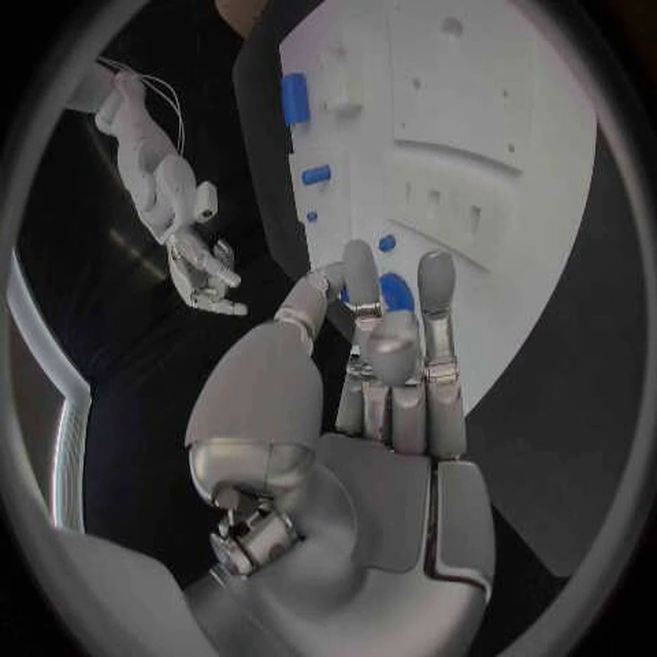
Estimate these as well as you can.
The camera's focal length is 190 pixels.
Looking at the surface at (368, 208) and the surface at (434, 208), the one further back is the surface at (368, 208).
Comparing the surface at (396, 159) and the surface at (407, 303), the smaller distance from the camera belongs to the surface at (396, 159).
Between the surface at (463, 320) and the surface at (327, 230), the one closer to the camera is the surface at (463, 320).
Straight-line distance, the surface at (431, 223) to the surface at (463, 320): 0.083 m.
The surface at (327, 230) and the surface at (396, 159) sit about 0.151 m from each other.
The camera sees the surface at (431, 223) at a depth of 0.142 m.
